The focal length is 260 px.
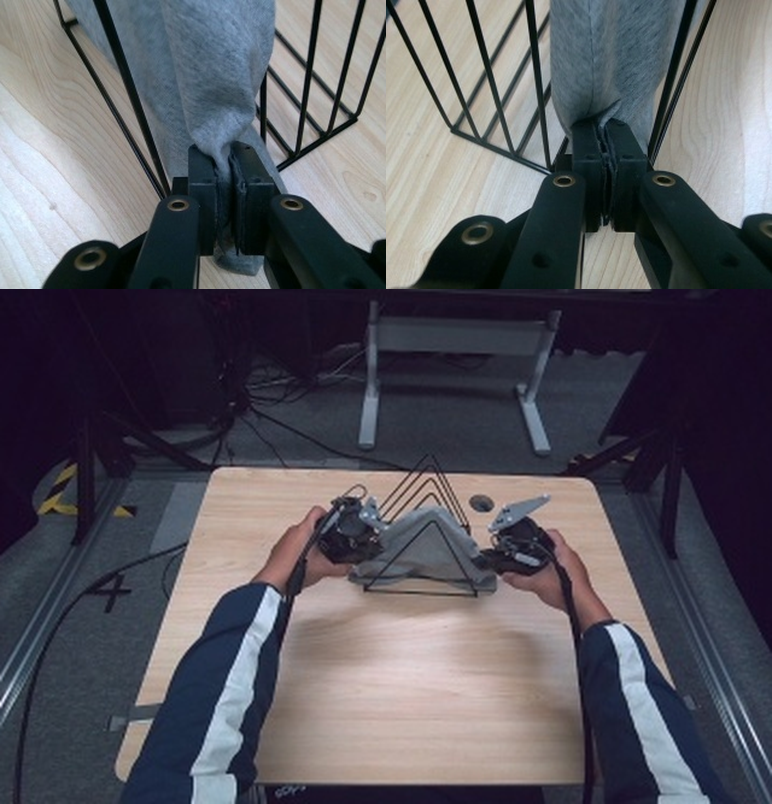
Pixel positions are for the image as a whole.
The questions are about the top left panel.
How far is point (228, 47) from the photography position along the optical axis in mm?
78

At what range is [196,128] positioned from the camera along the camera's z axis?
0.09 metres

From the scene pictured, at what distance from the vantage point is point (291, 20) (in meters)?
0.24

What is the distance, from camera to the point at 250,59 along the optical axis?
0.08 meters

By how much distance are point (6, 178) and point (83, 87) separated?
0.08 meters

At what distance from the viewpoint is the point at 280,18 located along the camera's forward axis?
240mm

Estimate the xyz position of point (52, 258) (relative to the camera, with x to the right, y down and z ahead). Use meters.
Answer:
(-0.083, 0.068, 0.156)

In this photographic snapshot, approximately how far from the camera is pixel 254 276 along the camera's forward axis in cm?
15.8

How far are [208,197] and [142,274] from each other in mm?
33

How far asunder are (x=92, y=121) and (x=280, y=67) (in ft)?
0.52

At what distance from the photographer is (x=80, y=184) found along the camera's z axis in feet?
0.57

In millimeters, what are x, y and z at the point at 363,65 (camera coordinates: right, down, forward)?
(151, -70, 228)

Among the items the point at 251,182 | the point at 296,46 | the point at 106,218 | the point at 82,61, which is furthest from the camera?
the point at 296,46

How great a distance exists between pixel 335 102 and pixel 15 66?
24.0 centimetres

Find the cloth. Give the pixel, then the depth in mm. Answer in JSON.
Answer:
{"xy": [208, 77], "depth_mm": 83}

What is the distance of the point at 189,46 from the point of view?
7.9 cm

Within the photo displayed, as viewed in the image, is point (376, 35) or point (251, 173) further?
point (376, 35)

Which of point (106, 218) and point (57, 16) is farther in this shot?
point (57, 16)
